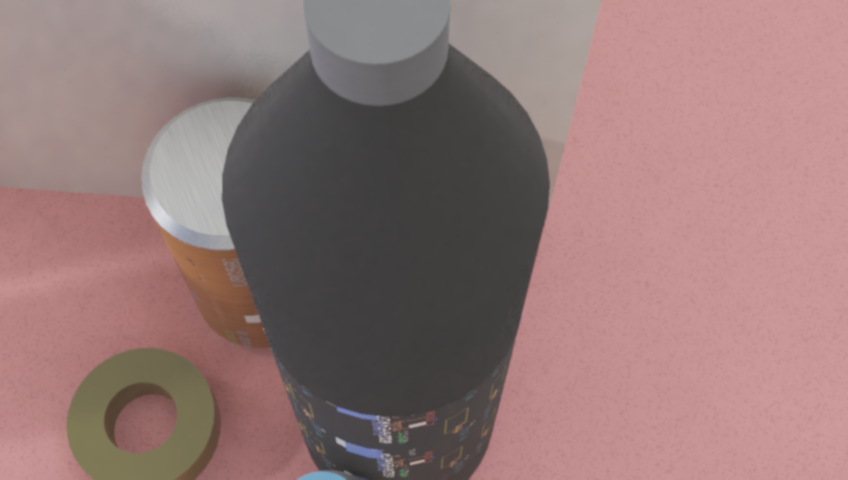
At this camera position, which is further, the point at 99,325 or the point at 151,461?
the point at 99,325

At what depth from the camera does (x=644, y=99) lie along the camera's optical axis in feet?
1.906

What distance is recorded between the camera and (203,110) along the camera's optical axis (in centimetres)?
43.5

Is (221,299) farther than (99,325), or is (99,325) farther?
(99,325)

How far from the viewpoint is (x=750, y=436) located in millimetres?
508

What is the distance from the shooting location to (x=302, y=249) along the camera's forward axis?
27.1 centimetres

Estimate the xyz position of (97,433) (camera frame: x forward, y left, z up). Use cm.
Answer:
(48.7, 14.2, -8.4)

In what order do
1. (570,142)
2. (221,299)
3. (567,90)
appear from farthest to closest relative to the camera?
(570,142) > (221,299) > (567,90)

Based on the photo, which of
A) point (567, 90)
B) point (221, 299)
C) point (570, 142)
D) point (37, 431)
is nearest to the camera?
point (567, 90)

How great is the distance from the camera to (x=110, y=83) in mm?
458

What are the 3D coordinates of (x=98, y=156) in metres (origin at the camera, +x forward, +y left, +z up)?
(0.519, 0.151, 0.039)

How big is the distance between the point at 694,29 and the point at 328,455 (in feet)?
1.034

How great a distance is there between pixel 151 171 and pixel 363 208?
190mm

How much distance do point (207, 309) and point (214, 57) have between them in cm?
11.6

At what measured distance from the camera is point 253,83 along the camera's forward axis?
0.449 m

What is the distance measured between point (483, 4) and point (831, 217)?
255mm

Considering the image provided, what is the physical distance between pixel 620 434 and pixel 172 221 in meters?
0.226

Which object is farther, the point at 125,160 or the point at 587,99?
the point at 587,99

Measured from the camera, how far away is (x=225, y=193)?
294mm

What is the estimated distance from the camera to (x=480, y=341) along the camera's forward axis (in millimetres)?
312

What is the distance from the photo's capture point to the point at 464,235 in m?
0.269

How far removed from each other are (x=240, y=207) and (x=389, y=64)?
7.9cm

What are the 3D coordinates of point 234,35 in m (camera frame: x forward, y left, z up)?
(0.419, 0.071, 0.077)
